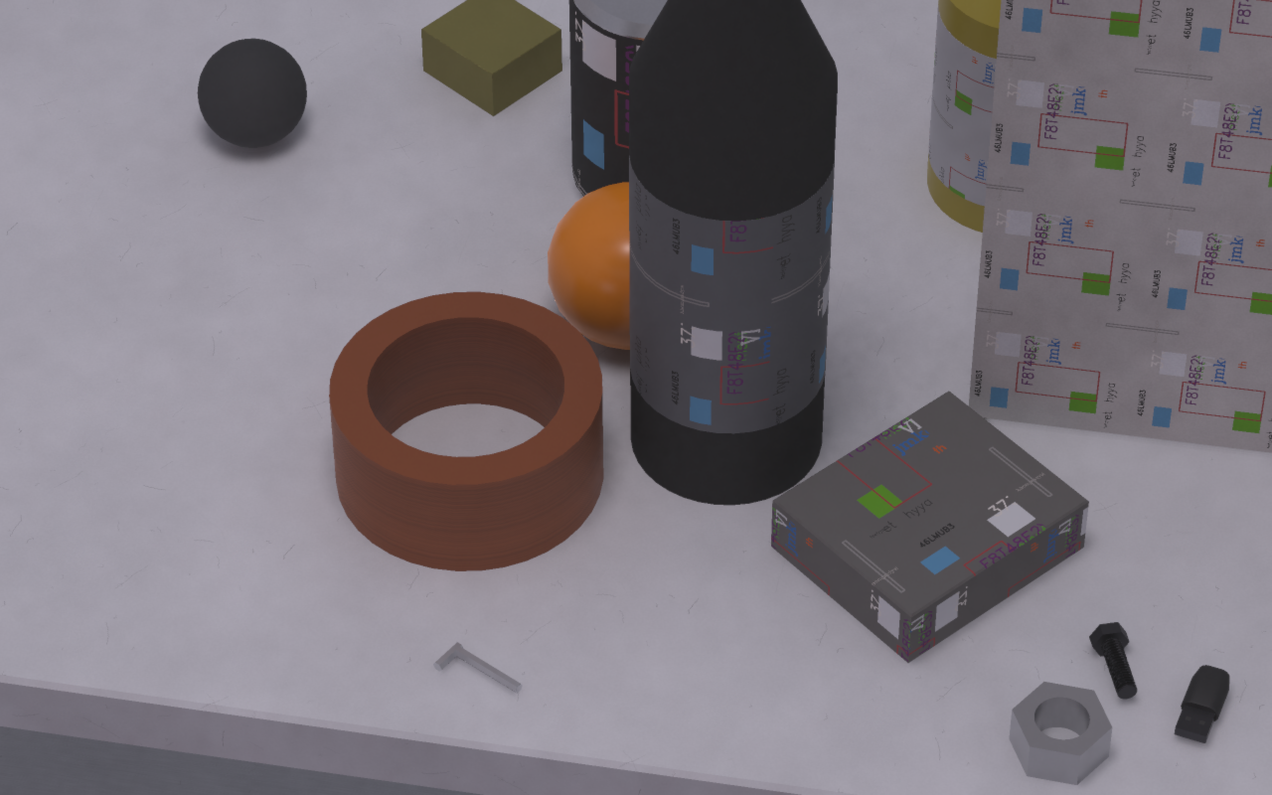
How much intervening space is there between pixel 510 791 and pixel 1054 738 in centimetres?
20.3

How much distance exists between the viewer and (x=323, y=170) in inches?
66.58

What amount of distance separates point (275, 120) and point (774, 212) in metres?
0.308

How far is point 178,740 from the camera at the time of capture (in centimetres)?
149.7

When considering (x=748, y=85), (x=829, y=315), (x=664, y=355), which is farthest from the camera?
(x=829, y=315)

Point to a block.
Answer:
(492, 52)

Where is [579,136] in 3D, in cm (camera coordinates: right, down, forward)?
(-2.3, -10.8, 165.1)

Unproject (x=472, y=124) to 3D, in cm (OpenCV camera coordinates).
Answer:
(-7.0, -11.7, 171.2)

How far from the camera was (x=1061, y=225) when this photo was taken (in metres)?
1.506

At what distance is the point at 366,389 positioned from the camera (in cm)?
153.0

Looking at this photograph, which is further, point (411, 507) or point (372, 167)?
point (372, 167)

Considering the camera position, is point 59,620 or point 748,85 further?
point 59,620

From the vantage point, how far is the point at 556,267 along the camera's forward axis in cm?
158.7

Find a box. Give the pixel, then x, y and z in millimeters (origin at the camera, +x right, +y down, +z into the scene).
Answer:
(928,525), at (111, 48, 1508)

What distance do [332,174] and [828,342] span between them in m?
0.230

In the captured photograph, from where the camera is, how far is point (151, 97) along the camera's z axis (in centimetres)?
172.5

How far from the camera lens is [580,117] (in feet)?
5.388

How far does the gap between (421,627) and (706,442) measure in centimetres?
13.0

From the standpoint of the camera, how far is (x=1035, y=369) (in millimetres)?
1561
